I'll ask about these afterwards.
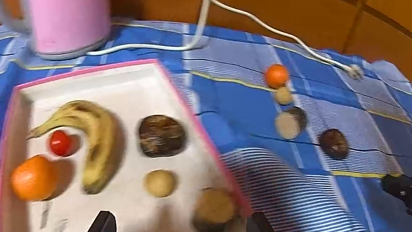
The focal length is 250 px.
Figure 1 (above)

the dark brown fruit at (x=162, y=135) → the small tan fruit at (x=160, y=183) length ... 50mm.
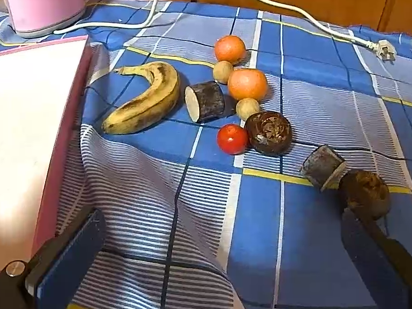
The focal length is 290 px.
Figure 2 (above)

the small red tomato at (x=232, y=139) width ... 28mm.
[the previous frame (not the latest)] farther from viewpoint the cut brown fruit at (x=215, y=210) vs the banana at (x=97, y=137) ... The banana.
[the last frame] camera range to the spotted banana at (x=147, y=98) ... 257mm.
